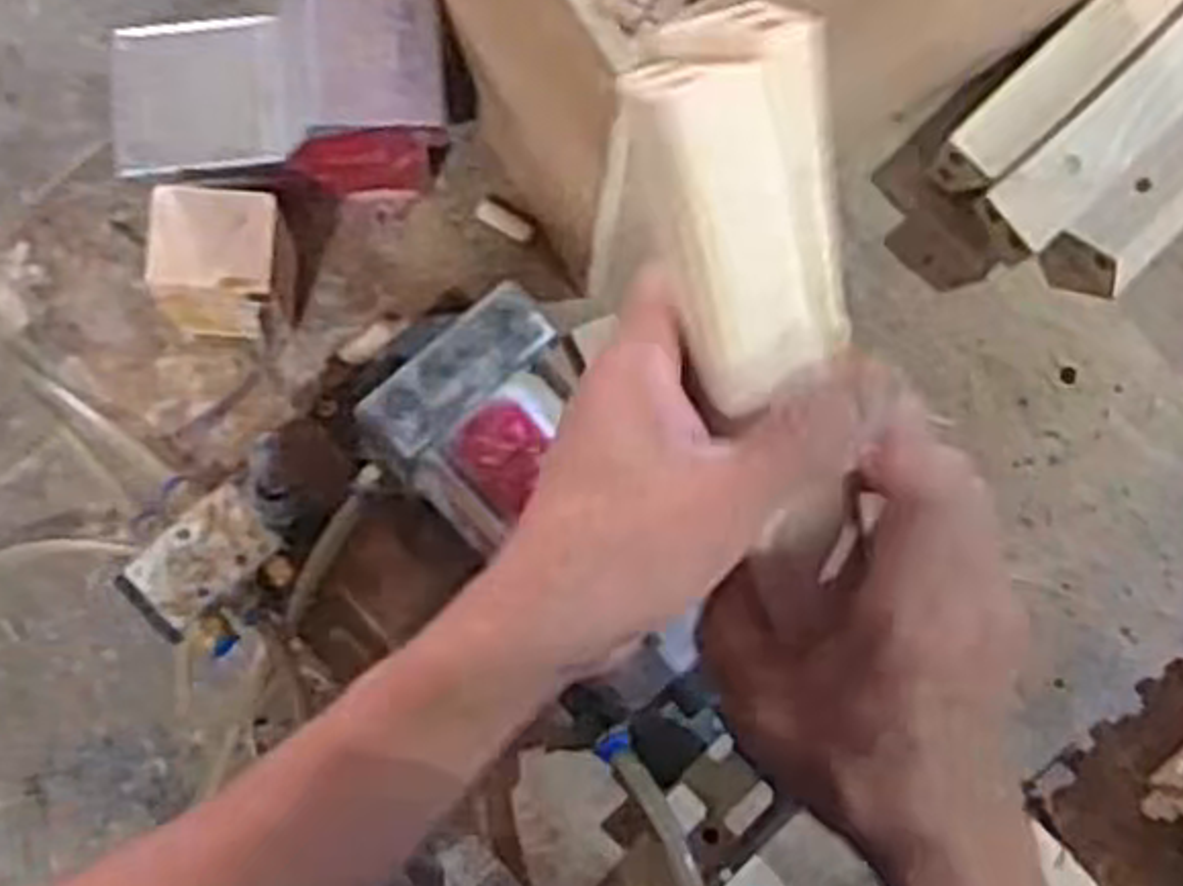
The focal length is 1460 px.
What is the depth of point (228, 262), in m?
0.67
